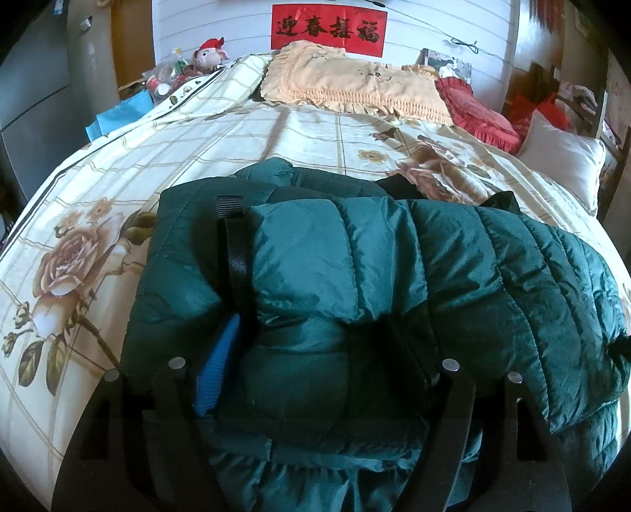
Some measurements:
Q: Is the spot at pixel (385, 105) further away from the camera than the spot at pixel (476, 321)?
A: yes
Q: Tell me the distance between the spot at pixel (404, 212) and the spot at pixel (475, 125).
A: 82.1 cm
Q: Less than 21 cm from the camera: is that where the spot at pixel (394, 258) is?
A: yes
Q: Compute the depth of the spot at pixel (404, 212) in camera coordinates.
A: 11.8 cm
